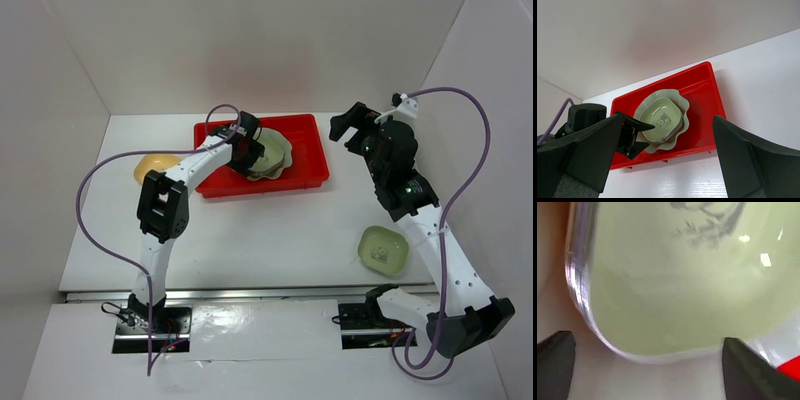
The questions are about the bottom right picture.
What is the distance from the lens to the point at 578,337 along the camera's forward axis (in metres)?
0.175

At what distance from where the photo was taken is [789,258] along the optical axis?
21.7cm

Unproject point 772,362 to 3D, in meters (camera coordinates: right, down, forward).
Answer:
(0.063, 0.037, 0.241)

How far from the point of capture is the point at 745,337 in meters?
0.224

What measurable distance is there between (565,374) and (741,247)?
0.118 meters

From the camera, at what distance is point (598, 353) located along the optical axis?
0.182 metres

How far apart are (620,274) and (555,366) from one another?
68 mm

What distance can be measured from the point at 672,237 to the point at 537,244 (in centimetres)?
7.3

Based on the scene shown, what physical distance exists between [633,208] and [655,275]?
0.126 ft

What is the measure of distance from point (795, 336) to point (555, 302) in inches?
5.69

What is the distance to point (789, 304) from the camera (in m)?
0.225

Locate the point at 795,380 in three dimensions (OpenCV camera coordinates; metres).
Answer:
(0.032, 0.020, 0.098)

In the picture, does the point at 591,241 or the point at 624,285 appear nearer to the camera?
the point at 591,241

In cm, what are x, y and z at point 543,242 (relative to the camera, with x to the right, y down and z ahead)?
(-4.5, -2.1, 14.1)

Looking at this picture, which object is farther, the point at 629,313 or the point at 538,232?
the point at 629,313

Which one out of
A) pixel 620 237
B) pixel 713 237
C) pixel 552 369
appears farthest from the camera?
pixel 713 237

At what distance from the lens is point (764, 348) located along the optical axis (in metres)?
0.238

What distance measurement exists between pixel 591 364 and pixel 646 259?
55mm

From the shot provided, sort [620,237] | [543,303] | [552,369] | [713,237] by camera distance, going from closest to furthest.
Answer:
[552,369]
[543,303]
[620,237]
[713,237]

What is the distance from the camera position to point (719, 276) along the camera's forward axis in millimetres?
214

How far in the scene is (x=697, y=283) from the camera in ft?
0.687

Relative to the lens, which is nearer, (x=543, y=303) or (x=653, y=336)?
(x=543, y=303)

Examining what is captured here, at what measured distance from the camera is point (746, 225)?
8.13 inches
